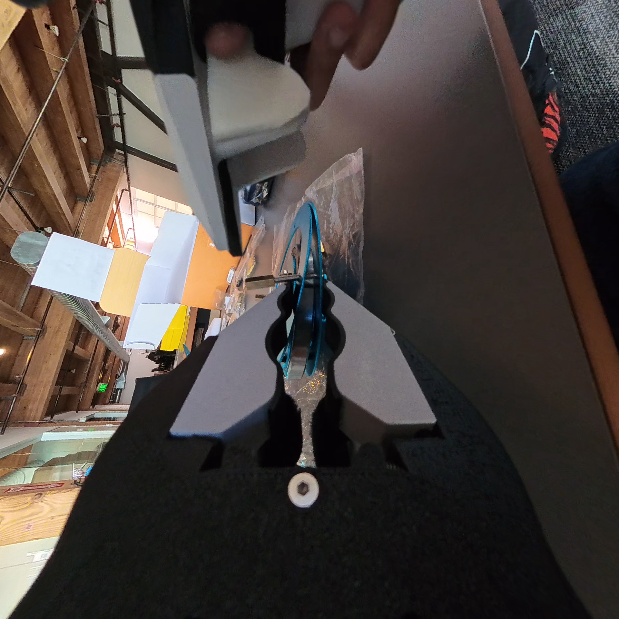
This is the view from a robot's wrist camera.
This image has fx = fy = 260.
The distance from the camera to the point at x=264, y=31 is 10.3 cm.
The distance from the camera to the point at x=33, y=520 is 176.3 cm.
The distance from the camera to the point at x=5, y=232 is 405.8 cm.
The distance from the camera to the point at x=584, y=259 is 8.6 cm.
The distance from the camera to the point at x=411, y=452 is 6.0 cm.
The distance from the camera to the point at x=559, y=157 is 72.8 cm.
